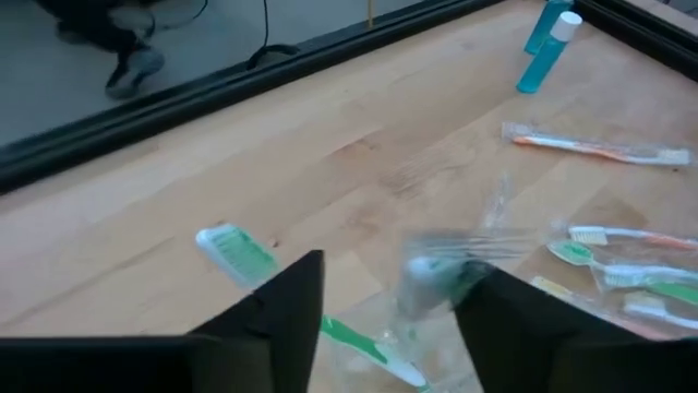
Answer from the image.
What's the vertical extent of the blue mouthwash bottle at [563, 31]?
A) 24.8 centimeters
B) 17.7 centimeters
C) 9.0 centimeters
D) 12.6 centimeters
C
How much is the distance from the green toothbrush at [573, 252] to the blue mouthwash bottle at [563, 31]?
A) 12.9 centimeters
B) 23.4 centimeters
B
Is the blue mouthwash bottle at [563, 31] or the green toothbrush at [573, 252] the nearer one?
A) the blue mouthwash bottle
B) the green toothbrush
B
